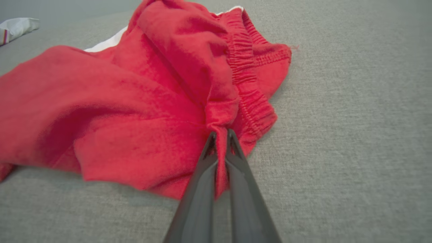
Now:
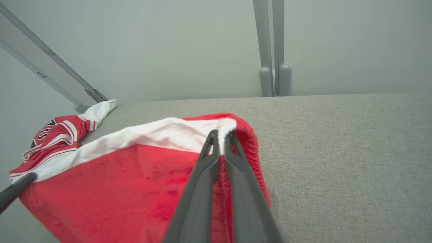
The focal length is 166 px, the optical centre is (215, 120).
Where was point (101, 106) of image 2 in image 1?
[18, 21]
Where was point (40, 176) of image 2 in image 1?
out of view
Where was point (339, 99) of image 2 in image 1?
out of view
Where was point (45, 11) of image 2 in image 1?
out of view
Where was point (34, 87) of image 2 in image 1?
out of view
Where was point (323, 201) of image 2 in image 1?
[275, 20]
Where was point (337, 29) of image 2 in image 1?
out of view
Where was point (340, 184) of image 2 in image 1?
[289, 12]
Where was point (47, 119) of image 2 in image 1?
out of view
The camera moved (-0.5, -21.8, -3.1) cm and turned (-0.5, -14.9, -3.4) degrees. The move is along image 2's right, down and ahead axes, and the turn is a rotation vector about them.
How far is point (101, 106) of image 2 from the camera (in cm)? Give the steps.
Same point in image 1: (18, 21)
Lens distortion: too large to triangulate
Estimated depth ≈ 48.6 cm
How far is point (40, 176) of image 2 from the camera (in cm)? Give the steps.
Same point in image 1: out of view, so can't triangulate
Estimated depth ≈ 20.2 cm
